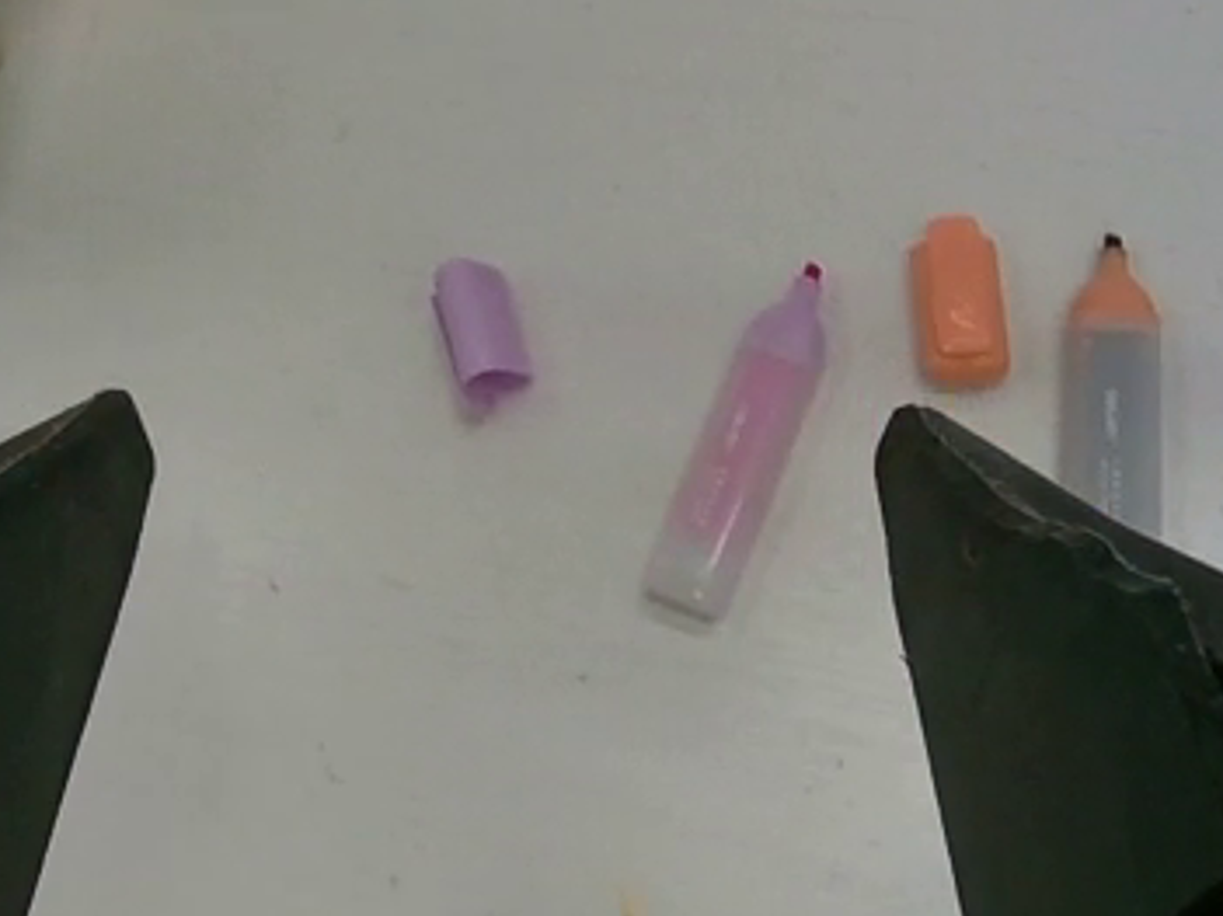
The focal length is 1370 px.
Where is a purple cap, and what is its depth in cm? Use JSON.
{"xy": [475, 304], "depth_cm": 39.9}
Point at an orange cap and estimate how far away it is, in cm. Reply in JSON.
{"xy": [956, 259], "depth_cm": 37.2}
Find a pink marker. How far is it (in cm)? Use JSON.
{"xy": [722, 496], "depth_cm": 36.8}
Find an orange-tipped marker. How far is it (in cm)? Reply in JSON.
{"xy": [1109, 353], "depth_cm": 35.6}
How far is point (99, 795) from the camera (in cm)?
38.5
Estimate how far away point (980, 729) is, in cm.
11.6
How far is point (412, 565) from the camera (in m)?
0.391
